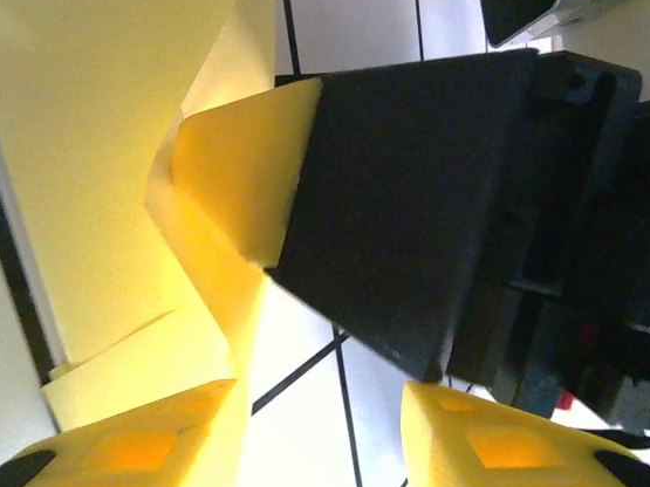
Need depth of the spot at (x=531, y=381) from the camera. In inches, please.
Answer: Around 3.5 in.
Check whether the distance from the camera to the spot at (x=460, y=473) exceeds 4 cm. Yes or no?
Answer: yes
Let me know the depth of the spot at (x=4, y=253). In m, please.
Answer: Roughly 0.091 m from the viewpoint.
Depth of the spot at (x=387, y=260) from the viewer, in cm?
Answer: It's 7.6 cm away.
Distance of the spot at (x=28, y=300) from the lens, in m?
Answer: Looks like 0.095 m.
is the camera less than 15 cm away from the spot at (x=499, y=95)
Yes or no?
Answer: yes
